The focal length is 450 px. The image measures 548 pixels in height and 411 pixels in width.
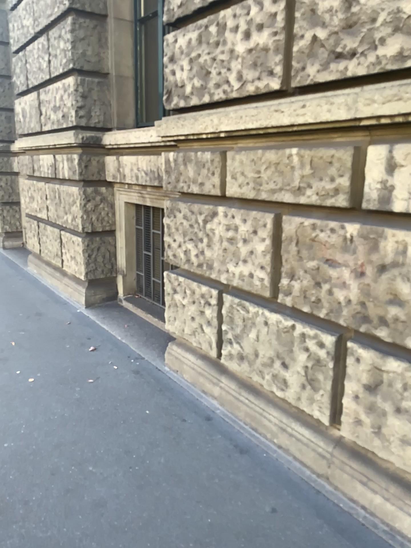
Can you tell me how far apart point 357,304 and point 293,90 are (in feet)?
3.27

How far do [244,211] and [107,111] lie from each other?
262cm

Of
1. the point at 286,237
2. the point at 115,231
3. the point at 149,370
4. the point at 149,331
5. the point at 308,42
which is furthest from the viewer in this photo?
the point at 115,231

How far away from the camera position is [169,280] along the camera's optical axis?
3158 millimetres

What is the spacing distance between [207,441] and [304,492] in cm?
60

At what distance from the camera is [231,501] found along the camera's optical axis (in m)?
2.06

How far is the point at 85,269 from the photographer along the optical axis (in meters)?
4.68

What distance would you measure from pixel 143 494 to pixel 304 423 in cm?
84

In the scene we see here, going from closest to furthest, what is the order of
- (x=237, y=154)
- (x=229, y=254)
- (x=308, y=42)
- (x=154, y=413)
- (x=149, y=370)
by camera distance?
(x=308, y=42) < (x=237, y=154) < (x=229, y=254) < (x=154, y=413) < (x=149, y=370)

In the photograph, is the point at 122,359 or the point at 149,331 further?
the point at 149,331

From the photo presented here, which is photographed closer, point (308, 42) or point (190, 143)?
point (308, 42)

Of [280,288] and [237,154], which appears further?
[237,154]

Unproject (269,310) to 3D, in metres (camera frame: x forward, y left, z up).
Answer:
(2.37, -0.34, -0.22)

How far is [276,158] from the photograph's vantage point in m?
2.21

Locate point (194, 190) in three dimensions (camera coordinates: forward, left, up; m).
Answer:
(2.78, 0.06, 0.48)

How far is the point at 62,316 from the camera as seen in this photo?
4.47 m

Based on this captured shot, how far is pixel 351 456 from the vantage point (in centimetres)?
202

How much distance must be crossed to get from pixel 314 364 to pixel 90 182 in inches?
125

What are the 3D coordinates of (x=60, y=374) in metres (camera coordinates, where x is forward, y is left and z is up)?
(3.27, 1.05, -0.77)

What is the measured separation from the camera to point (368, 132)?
1.79 metres

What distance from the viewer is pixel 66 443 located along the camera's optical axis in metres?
2.47

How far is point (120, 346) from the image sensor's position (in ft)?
12.3

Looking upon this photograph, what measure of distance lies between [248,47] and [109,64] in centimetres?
259
